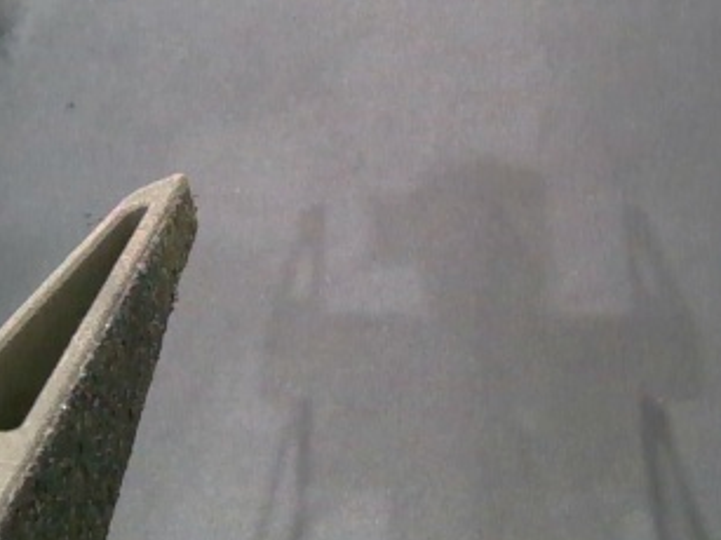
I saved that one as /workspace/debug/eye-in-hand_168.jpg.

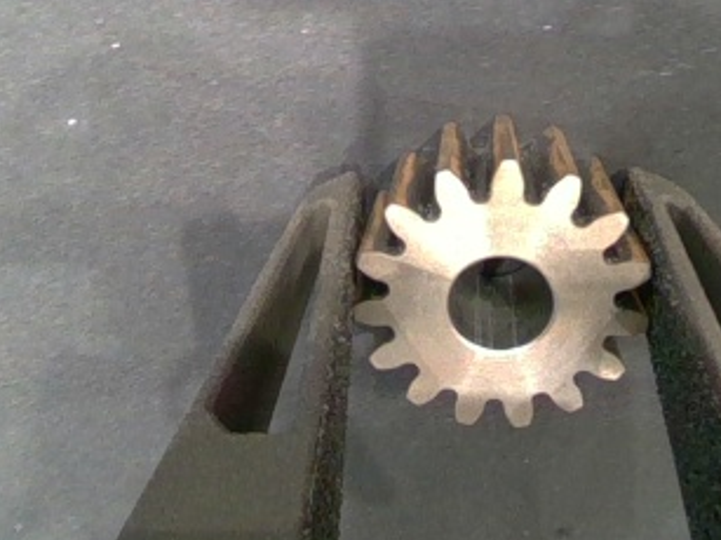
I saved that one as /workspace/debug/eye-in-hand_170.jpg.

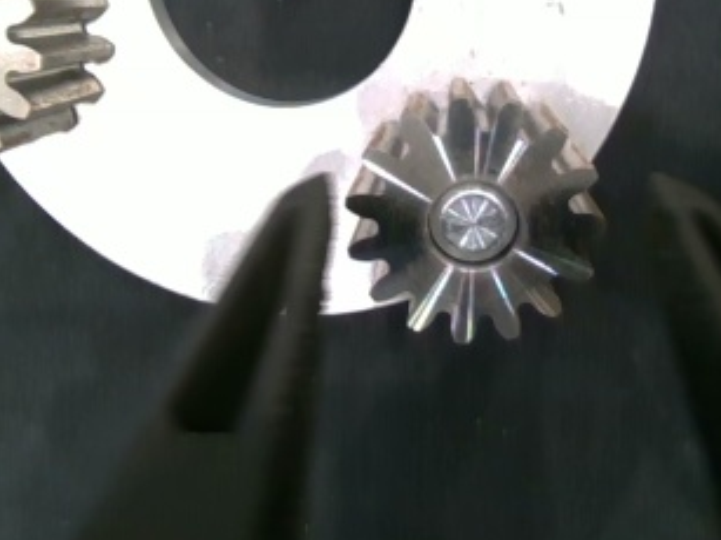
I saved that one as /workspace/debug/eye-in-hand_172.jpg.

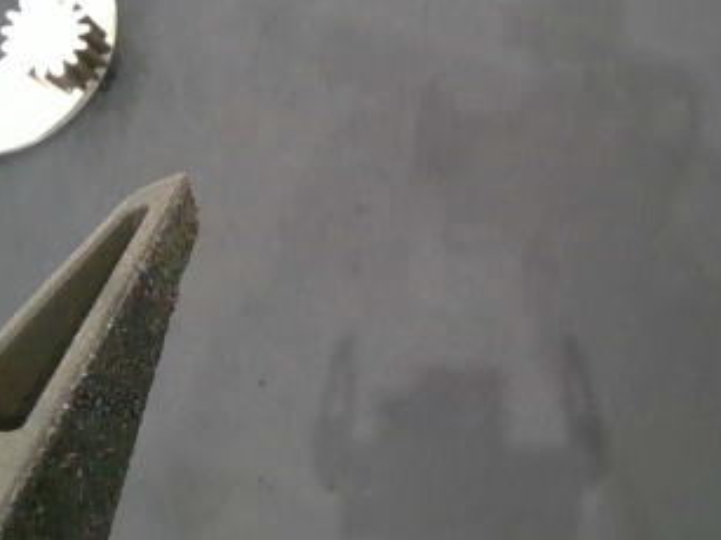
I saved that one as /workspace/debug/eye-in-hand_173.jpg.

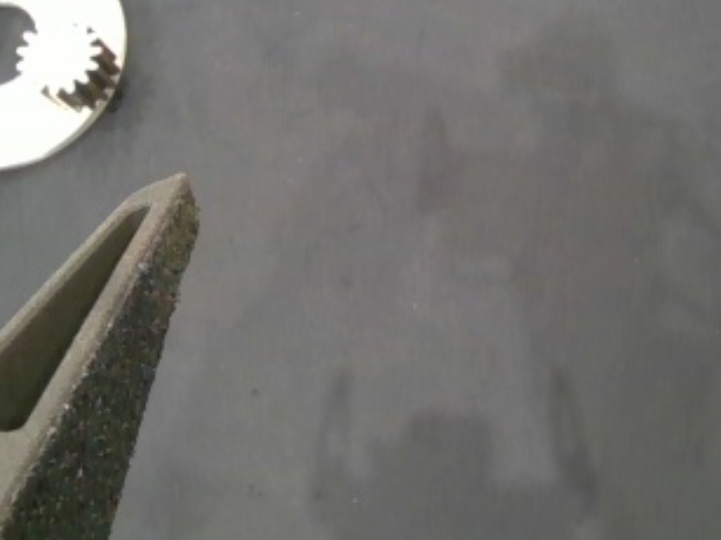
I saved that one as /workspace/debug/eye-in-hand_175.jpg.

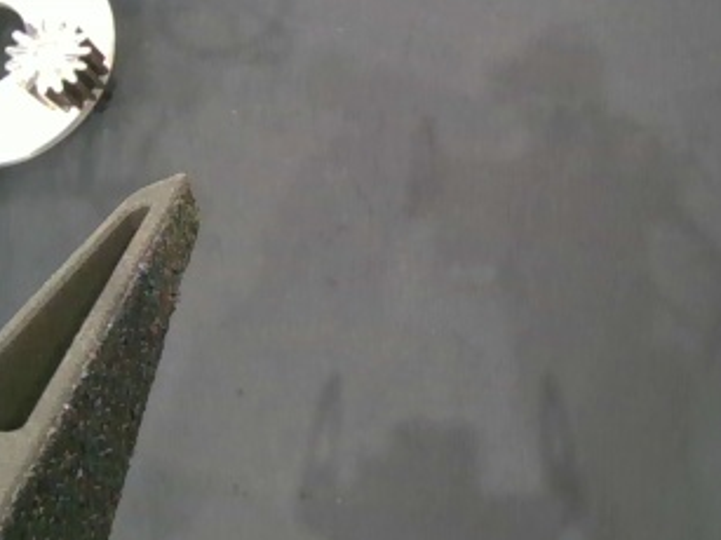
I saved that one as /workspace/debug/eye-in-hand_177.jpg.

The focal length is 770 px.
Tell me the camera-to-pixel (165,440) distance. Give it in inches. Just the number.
15.1
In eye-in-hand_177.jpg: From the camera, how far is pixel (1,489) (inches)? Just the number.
2.9
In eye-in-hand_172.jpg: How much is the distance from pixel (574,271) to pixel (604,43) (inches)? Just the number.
1.9
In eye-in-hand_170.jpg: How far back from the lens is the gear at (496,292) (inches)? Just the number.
4.7
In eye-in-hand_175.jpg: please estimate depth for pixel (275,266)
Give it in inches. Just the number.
15.5
